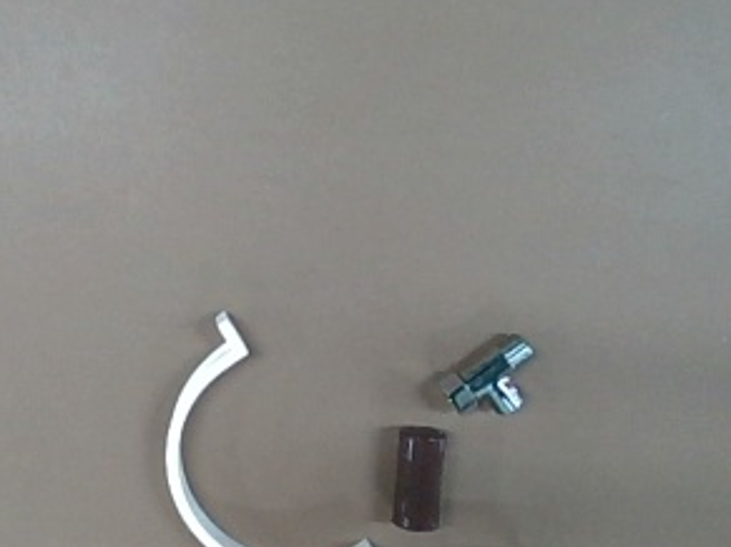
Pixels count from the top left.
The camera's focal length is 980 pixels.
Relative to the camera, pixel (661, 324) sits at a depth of 64 cm.
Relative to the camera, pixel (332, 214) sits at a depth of 61 cm.
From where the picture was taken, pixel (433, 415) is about 63 cm away.
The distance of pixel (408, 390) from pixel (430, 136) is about 16 cm.
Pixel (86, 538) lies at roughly 61 cm from the camera.
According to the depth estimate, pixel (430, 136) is 61 cm from the camera.
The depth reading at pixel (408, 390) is 62 cm.
